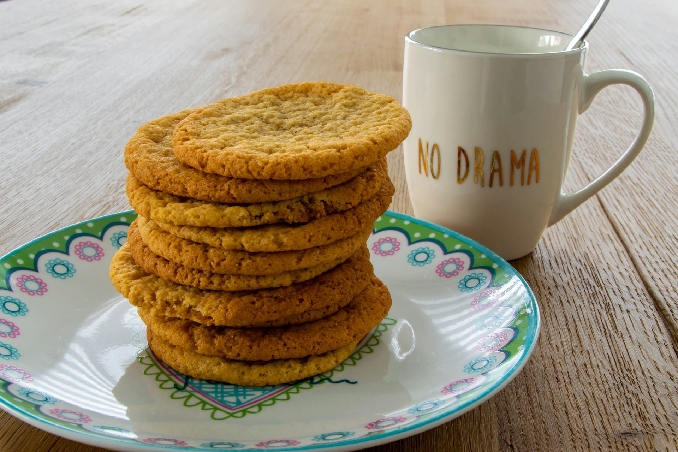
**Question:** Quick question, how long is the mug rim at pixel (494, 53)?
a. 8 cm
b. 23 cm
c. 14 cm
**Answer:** a. 8 cm

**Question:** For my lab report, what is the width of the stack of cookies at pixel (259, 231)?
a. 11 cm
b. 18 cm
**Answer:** a. 11 cm

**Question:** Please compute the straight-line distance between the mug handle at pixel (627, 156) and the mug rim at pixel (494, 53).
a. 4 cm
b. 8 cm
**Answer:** b. 8 cm

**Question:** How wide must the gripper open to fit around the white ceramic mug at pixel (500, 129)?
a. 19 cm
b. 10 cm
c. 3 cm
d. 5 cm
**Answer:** b. 10 cm

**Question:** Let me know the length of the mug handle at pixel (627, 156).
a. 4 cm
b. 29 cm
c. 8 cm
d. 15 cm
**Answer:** c. 8 cm

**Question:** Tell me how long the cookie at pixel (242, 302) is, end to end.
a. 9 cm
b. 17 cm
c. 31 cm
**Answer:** a. 9 cm

